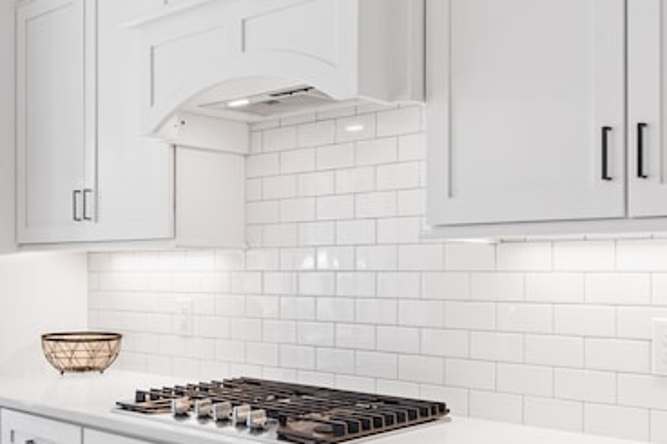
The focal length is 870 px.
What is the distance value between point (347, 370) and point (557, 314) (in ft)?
2.33

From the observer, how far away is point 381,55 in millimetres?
2052

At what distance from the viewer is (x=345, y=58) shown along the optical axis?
2.03 metres

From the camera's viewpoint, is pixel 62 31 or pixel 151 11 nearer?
pixel 151 11

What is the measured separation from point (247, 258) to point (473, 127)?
1172mm

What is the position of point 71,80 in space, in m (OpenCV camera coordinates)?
(-0.92, -0.49, 3.02)

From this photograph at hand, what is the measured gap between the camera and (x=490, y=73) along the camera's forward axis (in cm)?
195

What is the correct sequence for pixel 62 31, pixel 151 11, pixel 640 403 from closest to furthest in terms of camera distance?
1. pixel 640 403
2. pixel 151 11
3. pixel 62 31

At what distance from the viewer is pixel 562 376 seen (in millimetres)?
2175

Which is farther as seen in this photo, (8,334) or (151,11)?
(8,334)

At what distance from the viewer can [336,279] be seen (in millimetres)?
2672

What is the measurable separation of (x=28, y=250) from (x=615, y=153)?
2239mm

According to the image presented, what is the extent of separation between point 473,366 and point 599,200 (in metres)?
0.74

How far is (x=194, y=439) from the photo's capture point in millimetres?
2078

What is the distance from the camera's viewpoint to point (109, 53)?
114 inches

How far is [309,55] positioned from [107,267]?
1627 millimetres

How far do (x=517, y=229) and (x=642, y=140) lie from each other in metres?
0.31

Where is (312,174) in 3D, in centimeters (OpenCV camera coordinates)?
(-7, -15, 274)

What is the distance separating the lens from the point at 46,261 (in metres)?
3.33

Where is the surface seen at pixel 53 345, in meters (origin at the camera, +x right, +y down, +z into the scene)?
(-1.02, 0.45, 3.07)

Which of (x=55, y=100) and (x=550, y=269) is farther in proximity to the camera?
(x=55, y=100)

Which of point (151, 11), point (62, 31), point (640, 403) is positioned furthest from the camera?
point (62, 31)

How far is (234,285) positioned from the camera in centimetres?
295
